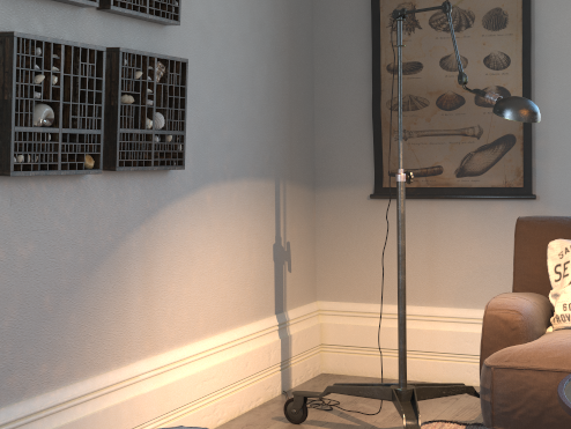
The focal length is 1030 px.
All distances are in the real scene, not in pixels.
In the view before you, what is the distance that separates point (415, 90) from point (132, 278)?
1911 millimetres

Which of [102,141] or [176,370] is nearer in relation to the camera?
[102,141]

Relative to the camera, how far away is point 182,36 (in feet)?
12.8

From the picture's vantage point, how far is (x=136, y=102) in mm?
3514

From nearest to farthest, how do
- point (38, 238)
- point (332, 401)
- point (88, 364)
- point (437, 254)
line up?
1. point (38, 238)
2. point (88, 364)
3. point (332, 401)
4. point (437, 254)

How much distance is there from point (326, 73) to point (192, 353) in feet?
5.84

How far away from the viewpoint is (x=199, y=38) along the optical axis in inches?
159

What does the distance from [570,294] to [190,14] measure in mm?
1793

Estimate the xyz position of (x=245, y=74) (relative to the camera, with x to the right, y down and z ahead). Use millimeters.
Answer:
(-173, -607, 4424)

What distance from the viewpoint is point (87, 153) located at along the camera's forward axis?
3242mm

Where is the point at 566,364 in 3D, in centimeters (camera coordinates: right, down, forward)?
(93, 49, 343)

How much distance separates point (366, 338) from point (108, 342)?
188 cm

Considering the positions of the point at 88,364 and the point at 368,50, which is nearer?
the point at 88,364

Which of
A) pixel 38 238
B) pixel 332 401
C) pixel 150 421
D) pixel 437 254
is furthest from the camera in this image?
pixel 437 254

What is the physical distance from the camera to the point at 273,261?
4.71 m

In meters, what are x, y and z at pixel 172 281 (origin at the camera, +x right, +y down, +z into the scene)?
(-0.43, 0.25, 3.87)

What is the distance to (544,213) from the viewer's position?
4.72 m

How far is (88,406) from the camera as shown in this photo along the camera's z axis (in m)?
3.34

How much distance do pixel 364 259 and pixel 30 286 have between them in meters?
2.31

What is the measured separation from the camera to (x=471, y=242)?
16.0 ft

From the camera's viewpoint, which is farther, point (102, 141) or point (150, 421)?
point (150, 421)

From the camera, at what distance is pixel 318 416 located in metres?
4.29

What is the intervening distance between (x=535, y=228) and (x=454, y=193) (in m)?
0.74
